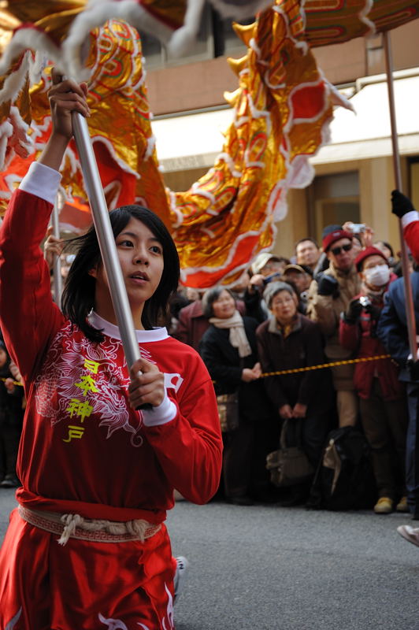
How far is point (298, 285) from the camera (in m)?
6.676
